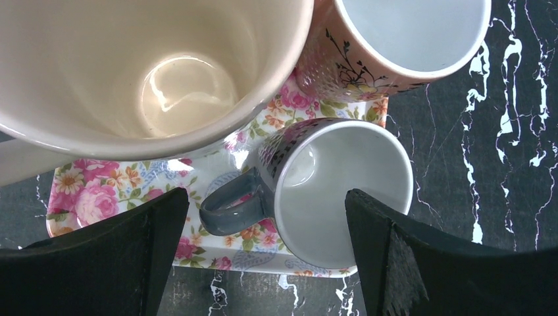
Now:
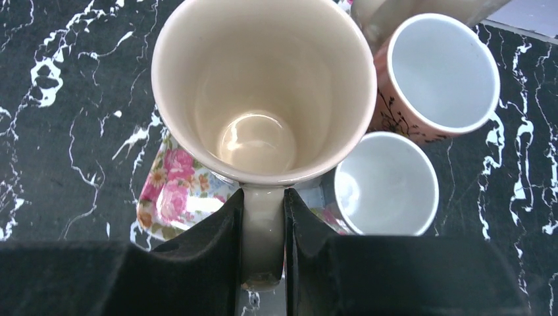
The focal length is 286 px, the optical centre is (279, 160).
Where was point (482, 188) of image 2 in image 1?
[466, 128]
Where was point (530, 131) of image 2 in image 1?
[518, 51]
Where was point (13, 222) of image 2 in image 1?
out of view
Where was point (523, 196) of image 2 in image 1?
[510, 129]
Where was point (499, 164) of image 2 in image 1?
[483, 96]
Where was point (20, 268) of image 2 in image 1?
on the gripper
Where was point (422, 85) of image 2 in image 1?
[390, 13]
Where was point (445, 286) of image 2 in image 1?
on the gripper
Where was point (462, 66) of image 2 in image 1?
out of view
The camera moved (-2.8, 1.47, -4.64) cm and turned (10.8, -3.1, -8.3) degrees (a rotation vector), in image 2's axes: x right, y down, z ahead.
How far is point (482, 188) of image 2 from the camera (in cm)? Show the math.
Same point in image 1: (466, 128)
Lens distortion: small
With the camera's turn undone = (466, 128) rotated by (-10.8, 3.1, 8.3) degrees = (489, 211)
Disparity in y = 211 - 188 = 23 px
Pixels from centre = 211 - 160 = 51 px
Depth = (focal length * move down - pixels from centre * move ahead) / disparity = (286 * 1.47 - 51 * (-4.64)) / 23 = (420.42 - (-236.64)) / 23 = 657.06 / 23 = 28.6 cm
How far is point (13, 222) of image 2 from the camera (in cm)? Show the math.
Same point in image 1: out of view, so can't triangulate
Depth by eye ≈ 21.0 cm
